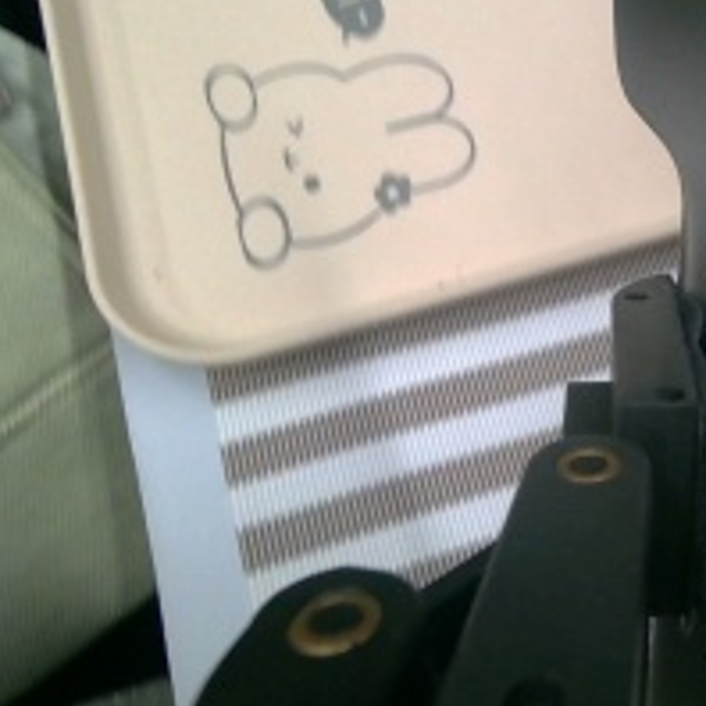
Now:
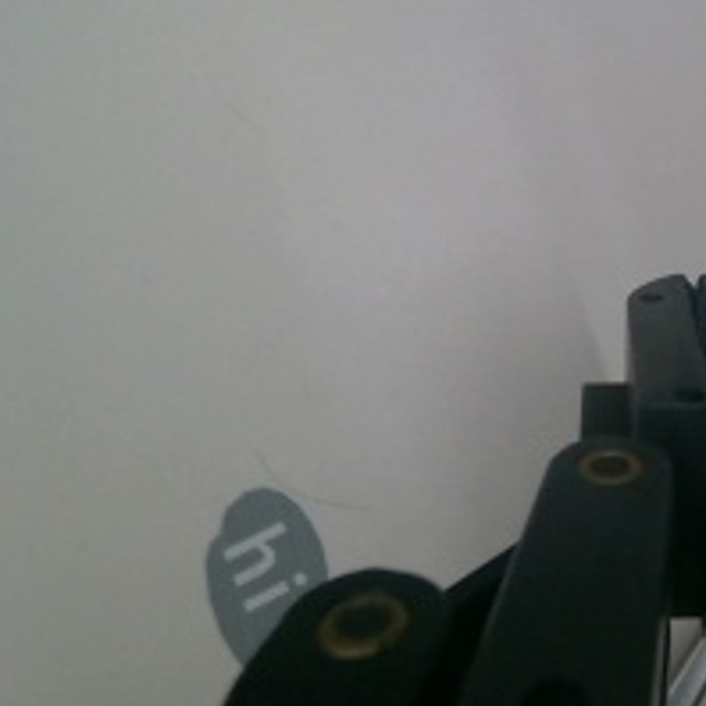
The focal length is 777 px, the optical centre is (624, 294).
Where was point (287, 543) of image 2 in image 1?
out of view
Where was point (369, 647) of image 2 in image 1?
on the gripper
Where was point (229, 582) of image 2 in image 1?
out of view
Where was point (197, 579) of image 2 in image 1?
out of view
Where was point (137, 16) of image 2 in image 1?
out of view
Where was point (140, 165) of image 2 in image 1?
out of view
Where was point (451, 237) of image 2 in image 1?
out of view
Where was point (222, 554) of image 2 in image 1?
out of view
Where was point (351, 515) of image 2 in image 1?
out of view
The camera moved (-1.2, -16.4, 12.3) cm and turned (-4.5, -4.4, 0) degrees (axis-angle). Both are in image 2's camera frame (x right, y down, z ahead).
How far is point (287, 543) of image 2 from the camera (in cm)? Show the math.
Same point in image 1: out of view, so can't triangulate
Depth: about 12.7 cm
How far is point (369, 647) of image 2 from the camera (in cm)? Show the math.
Same point in image 1: it moves with the camera, so can't triangulate
Depth: about 5.4 cm
